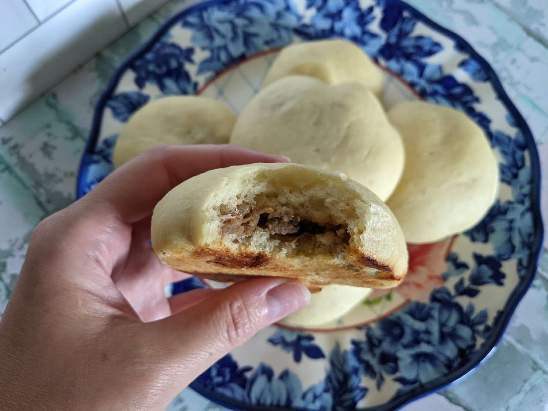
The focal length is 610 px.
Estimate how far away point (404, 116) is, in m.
0.297
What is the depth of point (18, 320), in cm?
20.8
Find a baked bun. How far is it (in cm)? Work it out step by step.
Location: (280, 227)
Edge pixels: (153, 216), (403, 240)
Apparent size = √((403 - 153)² + (240 - 216)²) = 251 px
True size ≈ 8.2 cm
Depth = focal length × true size / apparent size = 610 × 8.2 / 251 = 19.9 cm
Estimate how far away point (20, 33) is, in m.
0.299
